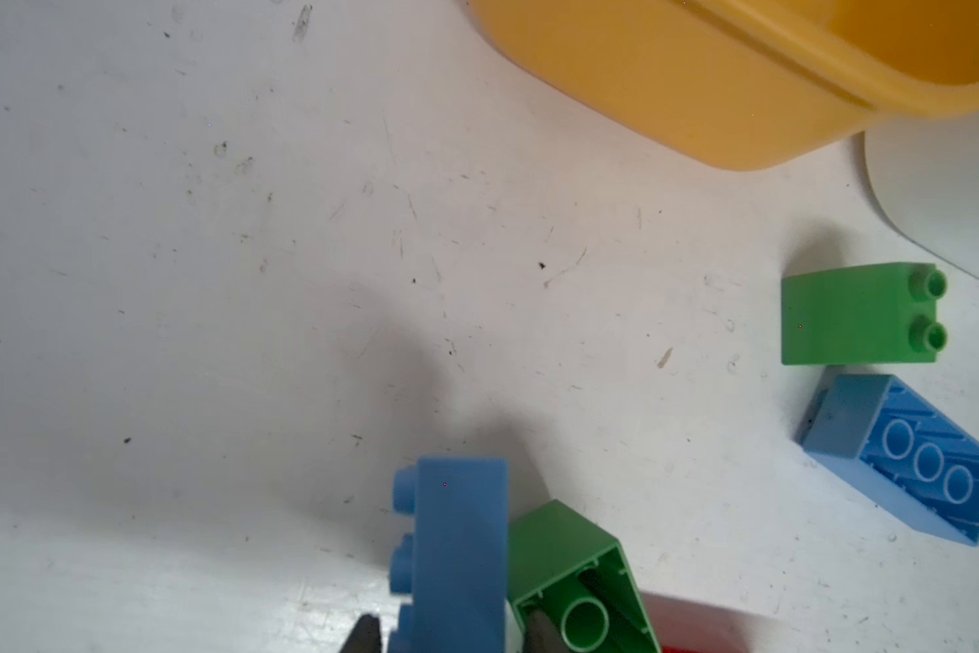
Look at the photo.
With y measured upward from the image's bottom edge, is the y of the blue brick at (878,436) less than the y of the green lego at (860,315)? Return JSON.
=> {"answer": "yes"}
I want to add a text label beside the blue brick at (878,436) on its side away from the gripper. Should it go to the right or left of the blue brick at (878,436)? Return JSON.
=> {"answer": "right"}
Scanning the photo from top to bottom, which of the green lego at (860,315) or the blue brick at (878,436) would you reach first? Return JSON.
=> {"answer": "the green lego"}
